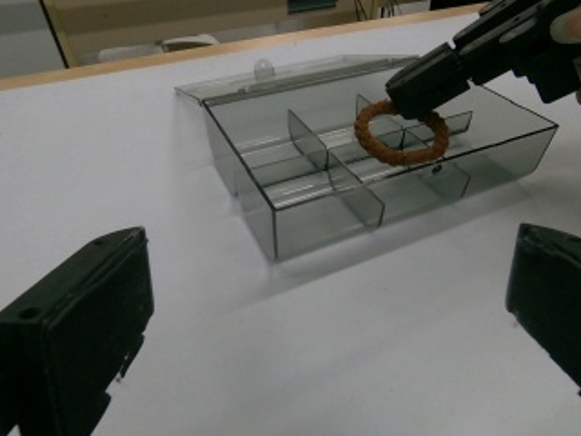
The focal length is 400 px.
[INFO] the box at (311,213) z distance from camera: 7.4 inches
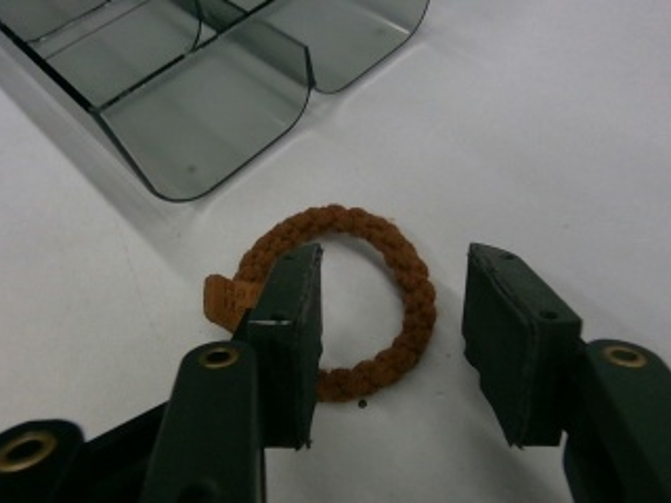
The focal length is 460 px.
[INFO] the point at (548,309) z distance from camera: 2.7 inches
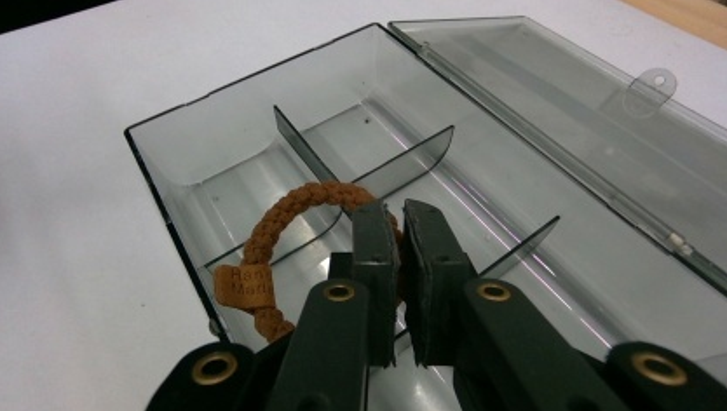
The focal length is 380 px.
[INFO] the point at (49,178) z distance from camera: 7.5 inches
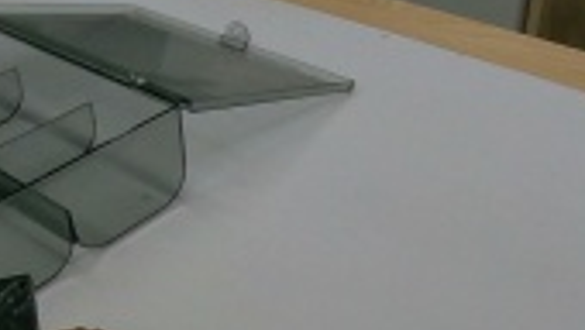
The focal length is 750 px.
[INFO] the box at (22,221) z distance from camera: 10.4 inches
